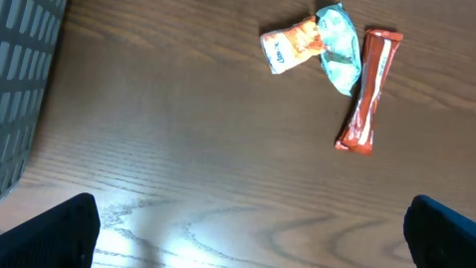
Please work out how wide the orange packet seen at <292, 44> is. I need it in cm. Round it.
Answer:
4 centimetres
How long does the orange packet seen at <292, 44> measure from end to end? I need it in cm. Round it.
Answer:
7 centimetres
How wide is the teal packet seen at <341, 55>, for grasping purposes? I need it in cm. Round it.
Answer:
4 centimetres
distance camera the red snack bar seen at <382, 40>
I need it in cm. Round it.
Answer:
45 centimetres
